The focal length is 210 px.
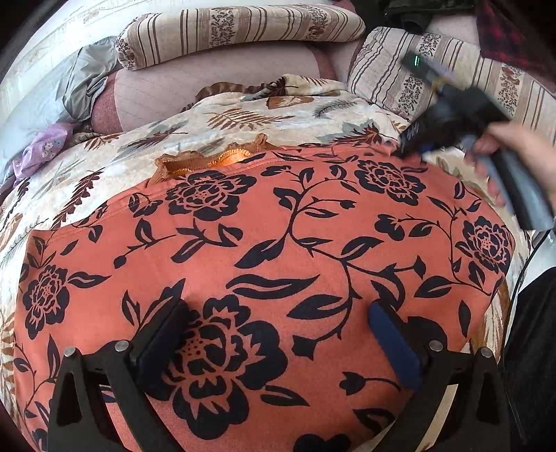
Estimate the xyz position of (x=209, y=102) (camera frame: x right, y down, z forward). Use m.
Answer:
(-0.172, -0.346, 0.441)

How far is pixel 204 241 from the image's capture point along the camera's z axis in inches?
5.04

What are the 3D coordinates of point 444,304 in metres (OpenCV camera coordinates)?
(0.096, 0.038, 0.090)

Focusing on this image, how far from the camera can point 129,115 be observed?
38.8cm

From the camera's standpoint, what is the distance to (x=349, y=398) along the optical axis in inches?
2.56

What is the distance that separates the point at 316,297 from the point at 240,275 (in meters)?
0.04

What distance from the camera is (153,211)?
0.500 ft

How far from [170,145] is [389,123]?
41.3cm

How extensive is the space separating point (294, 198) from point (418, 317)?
0.12m

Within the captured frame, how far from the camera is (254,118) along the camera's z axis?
0.35 metres

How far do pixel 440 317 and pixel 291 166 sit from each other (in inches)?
6.71

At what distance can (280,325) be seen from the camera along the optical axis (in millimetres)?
89

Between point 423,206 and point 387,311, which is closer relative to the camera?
point 387,311

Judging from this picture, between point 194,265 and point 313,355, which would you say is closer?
point 313,355

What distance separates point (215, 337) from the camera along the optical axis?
8.6 cm

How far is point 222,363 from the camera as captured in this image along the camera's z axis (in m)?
0.08

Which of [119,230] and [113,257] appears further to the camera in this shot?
[119,230]
